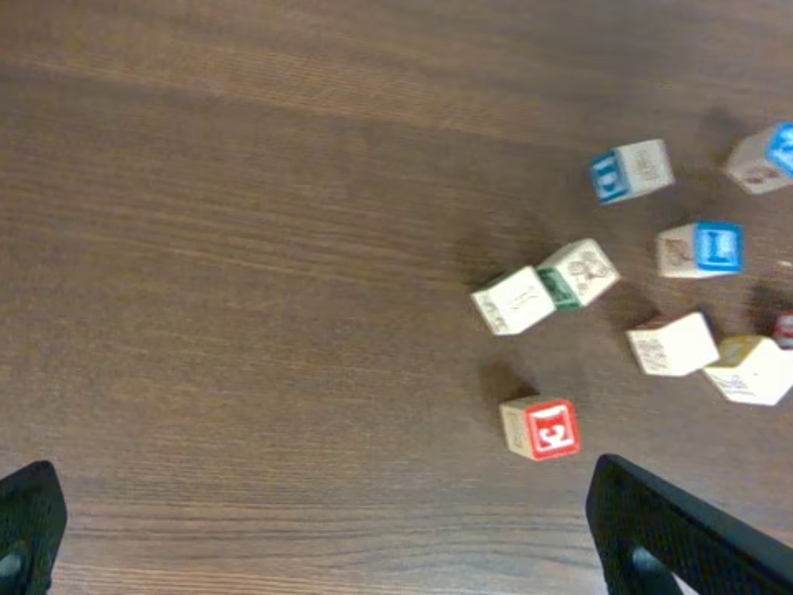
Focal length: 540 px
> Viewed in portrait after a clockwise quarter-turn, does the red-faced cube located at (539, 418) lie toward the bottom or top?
Bottom
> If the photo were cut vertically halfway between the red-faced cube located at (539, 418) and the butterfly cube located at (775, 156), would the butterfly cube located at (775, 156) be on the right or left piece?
Right
